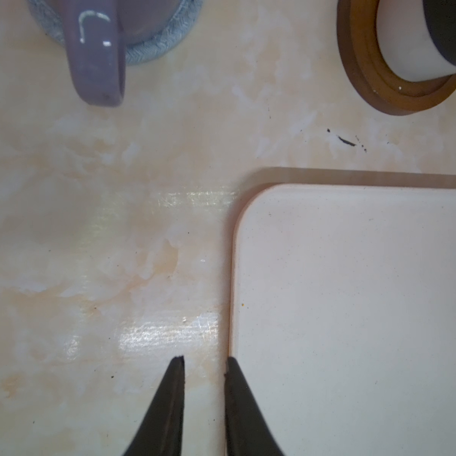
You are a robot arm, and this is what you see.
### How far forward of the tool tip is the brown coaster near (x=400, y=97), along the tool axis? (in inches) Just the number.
5.2

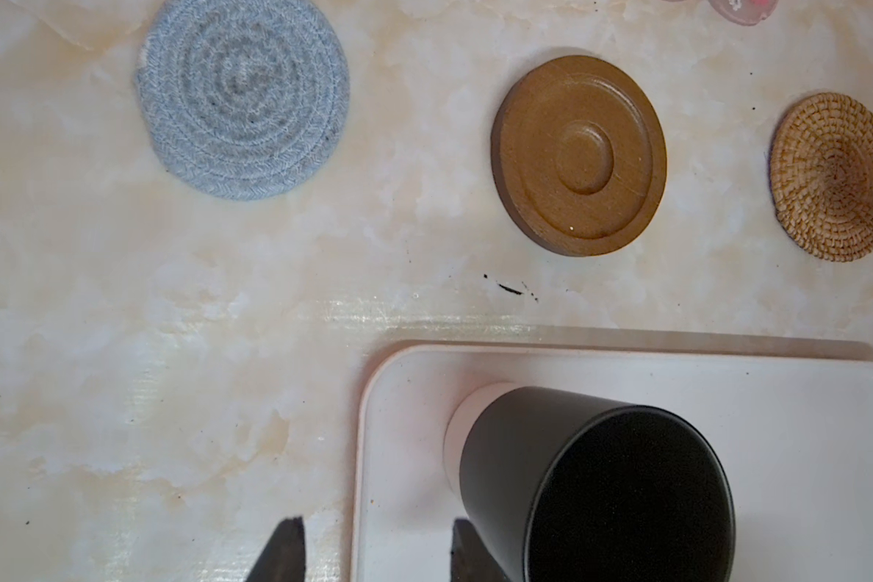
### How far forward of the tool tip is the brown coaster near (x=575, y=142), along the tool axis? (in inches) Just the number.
8.9

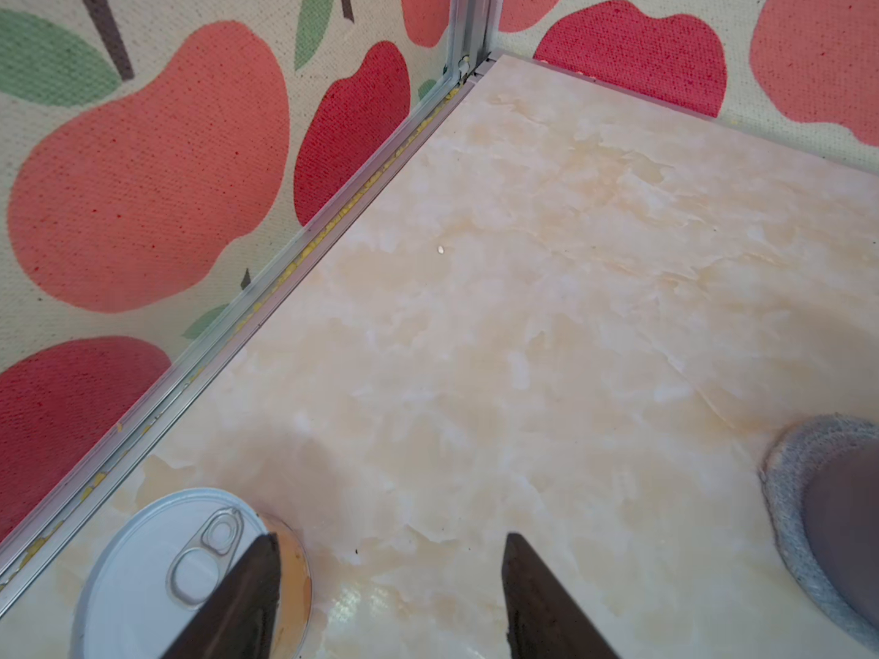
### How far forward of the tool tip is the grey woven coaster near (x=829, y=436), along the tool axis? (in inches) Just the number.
4.2

